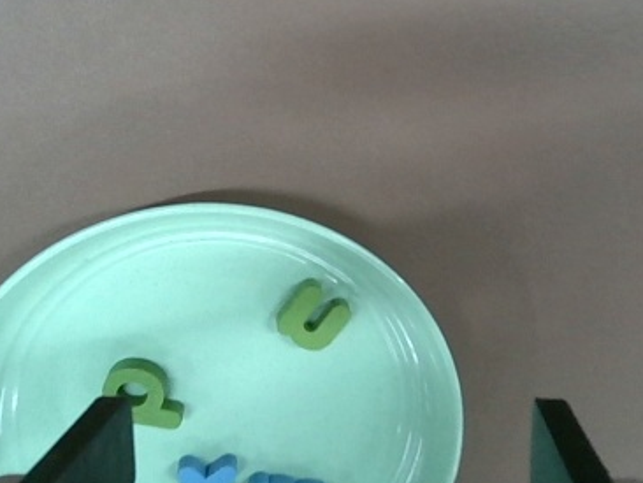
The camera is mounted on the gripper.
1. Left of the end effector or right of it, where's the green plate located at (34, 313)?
That's left.
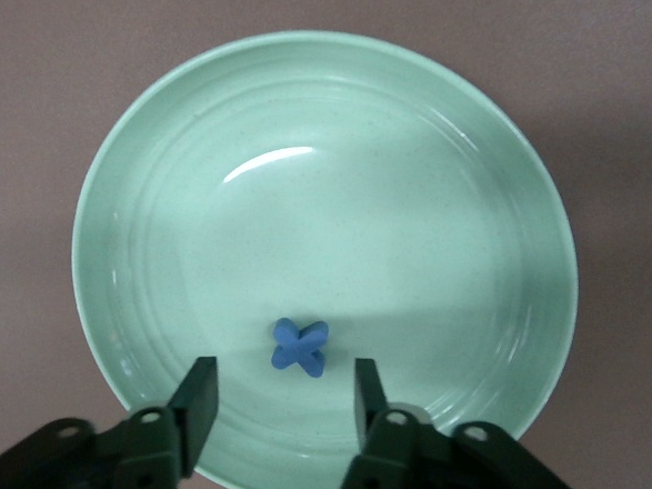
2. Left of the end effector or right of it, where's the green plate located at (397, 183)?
That's right.
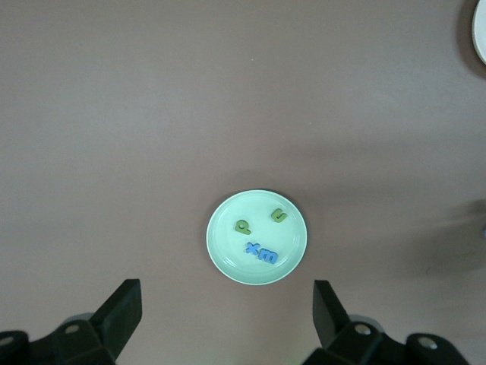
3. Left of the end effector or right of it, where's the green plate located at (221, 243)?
That's left.
